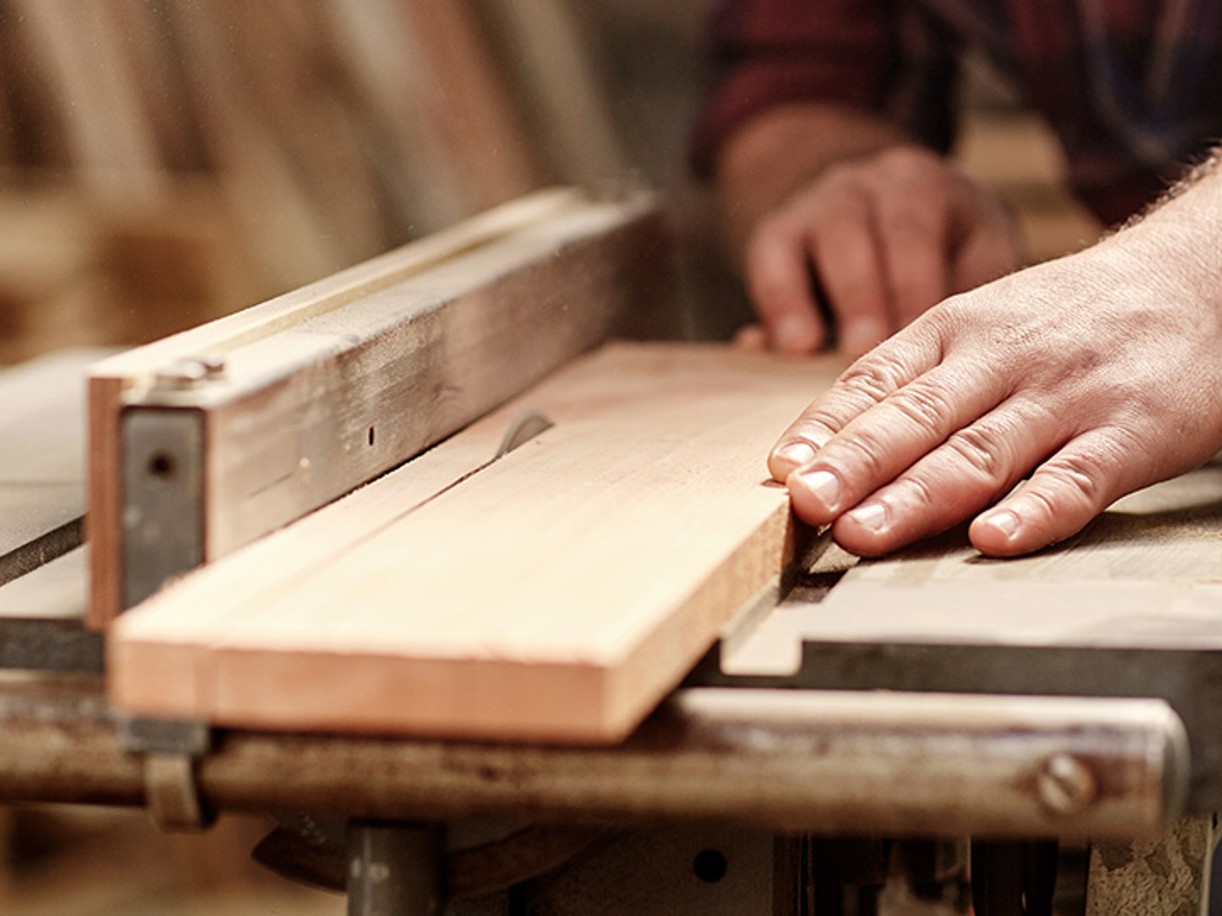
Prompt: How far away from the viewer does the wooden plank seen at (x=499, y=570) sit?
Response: 932 mm

